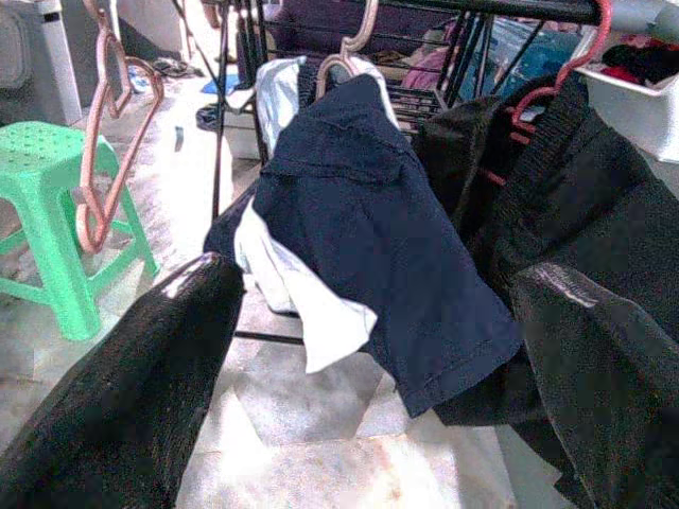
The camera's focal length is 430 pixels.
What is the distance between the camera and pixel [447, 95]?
116.1 centimetres from the camera.
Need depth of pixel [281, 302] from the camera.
Approximately 36.8 centimetres.
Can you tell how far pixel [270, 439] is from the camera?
83.6 centimetres, roughly.
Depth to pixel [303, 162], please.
32.8 centimetres.
